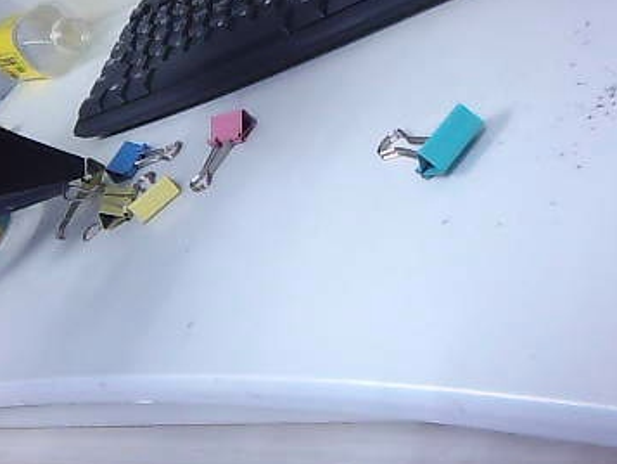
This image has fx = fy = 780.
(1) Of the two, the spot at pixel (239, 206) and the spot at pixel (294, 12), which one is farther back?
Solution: the spot at pixel (294, 12)
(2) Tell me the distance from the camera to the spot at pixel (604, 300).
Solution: Somewhere near 21.0 cm.
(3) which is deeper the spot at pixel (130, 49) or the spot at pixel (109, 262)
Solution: The spot at pixel (130, 49).
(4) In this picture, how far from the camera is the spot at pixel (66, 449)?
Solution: Roughly 41.0 cm from the viewpoint.
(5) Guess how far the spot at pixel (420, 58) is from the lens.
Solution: Looks like 35.6 cm.
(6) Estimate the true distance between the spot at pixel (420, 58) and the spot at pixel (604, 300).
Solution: I'd say 17.7 cm.
